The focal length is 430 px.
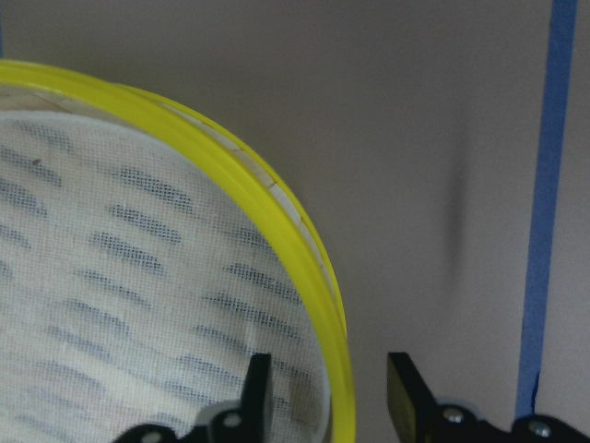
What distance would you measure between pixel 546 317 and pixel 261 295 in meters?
0.127

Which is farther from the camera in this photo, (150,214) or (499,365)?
(499,365)

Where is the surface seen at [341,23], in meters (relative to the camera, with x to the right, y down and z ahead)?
(0.016, -0.079, 0.171)

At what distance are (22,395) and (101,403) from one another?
3.2 centimetres

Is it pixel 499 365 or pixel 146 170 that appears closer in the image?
pixel 146 170

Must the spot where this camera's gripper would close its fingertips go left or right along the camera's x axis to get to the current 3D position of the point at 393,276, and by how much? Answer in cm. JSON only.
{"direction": "right", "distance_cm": 3.0}

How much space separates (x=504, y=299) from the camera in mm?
187

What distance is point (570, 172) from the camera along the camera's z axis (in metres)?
0.178

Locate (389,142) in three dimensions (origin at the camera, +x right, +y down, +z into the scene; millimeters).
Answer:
(37, -32, 178)

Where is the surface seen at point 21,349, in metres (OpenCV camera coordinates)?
(-0.110, 0.051, 0.167)

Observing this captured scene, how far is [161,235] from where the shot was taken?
0.522 feet

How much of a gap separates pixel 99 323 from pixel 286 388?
0.077m

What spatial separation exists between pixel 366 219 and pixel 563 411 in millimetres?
128

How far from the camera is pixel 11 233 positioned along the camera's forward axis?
161mm

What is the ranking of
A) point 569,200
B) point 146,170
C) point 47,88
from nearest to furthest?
point 47,88 → point 146,170 → point 569,200

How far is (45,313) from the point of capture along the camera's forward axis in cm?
16.5

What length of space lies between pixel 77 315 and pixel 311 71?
0.437 ft

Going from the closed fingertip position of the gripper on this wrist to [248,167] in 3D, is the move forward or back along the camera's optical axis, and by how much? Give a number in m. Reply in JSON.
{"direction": "back", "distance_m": 0.031}

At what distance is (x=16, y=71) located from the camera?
0.121 meters

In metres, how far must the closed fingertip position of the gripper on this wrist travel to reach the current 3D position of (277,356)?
0.021

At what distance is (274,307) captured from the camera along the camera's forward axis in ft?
0.529

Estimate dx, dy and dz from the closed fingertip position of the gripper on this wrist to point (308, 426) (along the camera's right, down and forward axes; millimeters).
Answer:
(-8, 21, 6)

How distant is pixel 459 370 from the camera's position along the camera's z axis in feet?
0.630

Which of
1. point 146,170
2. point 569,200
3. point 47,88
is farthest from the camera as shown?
point 569,200

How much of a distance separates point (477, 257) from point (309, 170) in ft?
0.268

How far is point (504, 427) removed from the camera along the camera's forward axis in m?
0.196

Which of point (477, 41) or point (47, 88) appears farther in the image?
point (477, 41)
